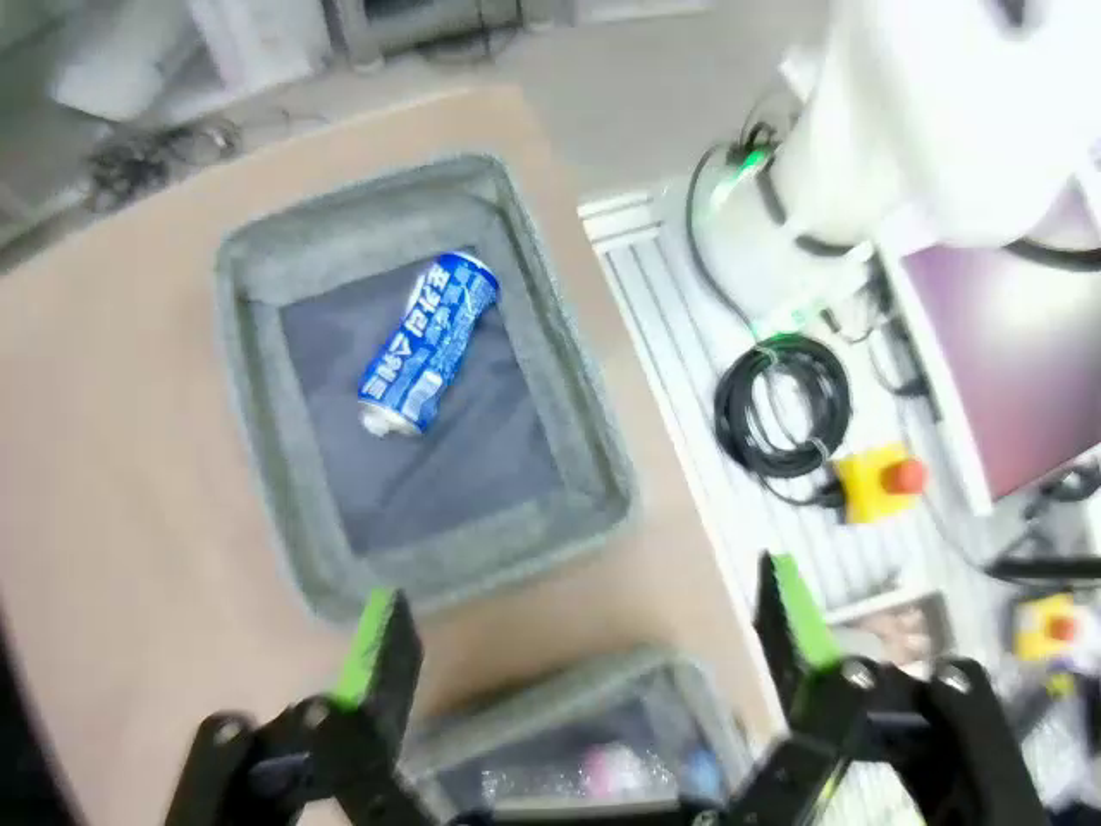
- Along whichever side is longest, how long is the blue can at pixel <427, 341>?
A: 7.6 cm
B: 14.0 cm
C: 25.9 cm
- B
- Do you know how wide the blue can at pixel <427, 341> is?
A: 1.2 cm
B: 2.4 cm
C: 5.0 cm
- C
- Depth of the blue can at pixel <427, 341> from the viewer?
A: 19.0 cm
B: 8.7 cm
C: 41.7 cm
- C
